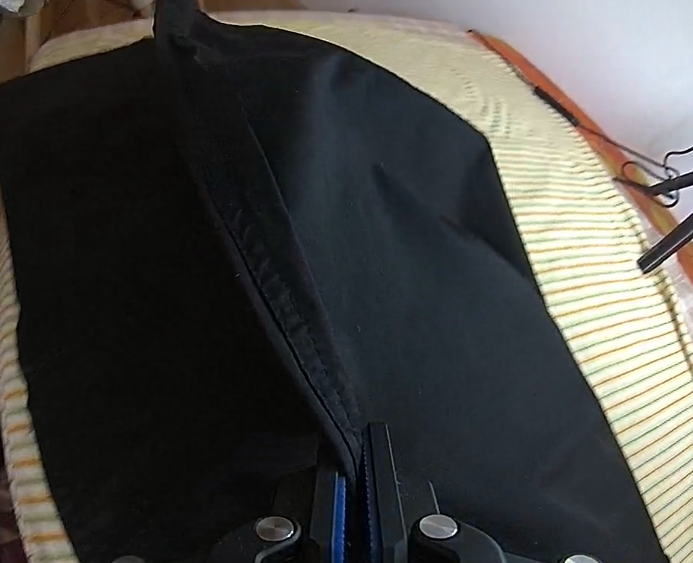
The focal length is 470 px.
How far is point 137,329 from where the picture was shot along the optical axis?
7.57 inches

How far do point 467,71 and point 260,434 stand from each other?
1.476 feet

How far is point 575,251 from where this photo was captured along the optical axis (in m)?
0.321

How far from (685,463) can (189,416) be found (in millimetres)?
315

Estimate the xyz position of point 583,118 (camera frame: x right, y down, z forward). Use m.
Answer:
(0.300, -0.214, 0.505)

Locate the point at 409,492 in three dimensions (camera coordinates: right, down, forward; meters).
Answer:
(0.013, 0.042, 0.085)

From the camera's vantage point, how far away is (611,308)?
0.980 feet

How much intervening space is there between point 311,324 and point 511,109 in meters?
0.404

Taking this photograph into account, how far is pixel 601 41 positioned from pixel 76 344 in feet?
2.057

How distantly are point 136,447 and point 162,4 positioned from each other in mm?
252

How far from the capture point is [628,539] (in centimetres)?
18.6

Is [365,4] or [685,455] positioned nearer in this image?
[685,455]

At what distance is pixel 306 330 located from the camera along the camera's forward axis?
0.123m

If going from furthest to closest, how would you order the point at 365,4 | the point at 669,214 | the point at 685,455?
the point at 365,4 > the point at 669,214 > the point at 685,455

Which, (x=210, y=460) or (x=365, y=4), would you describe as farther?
(x=365, y=4)

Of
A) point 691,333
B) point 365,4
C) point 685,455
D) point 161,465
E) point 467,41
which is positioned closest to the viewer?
point 161,465

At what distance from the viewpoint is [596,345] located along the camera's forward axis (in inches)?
10.79

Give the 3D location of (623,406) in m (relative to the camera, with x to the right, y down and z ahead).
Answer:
(0.180, 0.077, 0.252)

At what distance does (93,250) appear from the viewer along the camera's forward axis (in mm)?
215

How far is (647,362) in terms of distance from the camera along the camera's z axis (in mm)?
280

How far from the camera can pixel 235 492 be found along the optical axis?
0.152 metres

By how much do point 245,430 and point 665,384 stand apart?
294 mm
